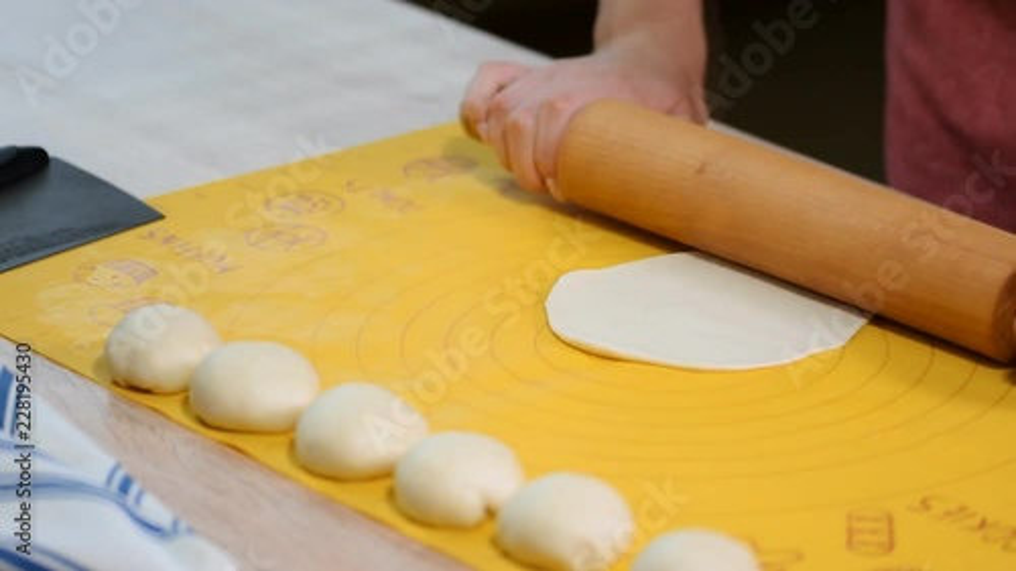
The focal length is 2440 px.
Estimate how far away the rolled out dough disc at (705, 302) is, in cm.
113.0
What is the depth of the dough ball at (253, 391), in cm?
102.5
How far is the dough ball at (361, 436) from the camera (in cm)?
99.9
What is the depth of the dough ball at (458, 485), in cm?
97.1
